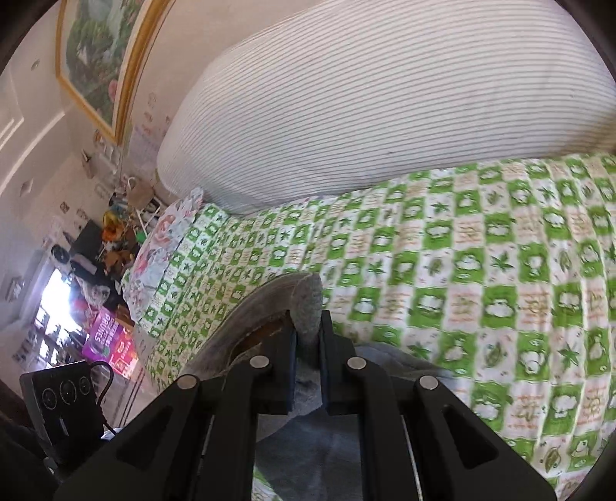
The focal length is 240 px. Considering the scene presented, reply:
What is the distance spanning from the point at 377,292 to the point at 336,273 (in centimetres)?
8.0

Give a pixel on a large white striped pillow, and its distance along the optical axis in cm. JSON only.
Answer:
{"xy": [366, 96], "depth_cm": 32.8}

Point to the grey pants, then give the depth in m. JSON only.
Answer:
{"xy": [304, 308], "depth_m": 0.108}

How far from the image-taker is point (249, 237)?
22.43 inches

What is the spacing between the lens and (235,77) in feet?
1.227

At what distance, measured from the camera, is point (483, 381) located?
0.445 ft

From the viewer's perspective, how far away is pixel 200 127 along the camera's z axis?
0.511 meters

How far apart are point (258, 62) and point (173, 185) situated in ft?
2.163

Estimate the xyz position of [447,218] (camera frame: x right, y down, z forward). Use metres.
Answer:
(0.176, -0.045, 0.255)

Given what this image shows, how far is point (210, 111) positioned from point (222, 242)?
0.357 meters

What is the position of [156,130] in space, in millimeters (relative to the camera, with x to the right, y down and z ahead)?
(-765, -635, 898)

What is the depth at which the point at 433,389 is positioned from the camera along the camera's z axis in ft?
0.201

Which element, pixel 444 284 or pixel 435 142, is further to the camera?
pixel 435 142

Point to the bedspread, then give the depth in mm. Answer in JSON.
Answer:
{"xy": [481, 270], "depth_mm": 193}

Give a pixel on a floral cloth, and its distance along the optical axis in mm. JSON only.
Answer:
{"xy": [162, 247], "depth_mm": 595}

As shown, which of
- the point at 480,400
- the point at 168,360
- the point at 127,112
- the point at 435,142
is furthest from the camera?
the point at 127,112

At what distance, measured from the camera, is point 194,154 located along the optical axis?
1.983ft

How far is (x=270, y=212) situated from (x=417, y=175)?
358 mm

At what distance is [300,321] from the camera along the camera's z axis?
4.06 inches

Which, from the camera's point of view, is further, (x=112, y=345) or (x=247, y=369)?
(x=112, y=345)

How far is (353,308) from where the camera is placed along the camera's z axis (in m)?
0.281
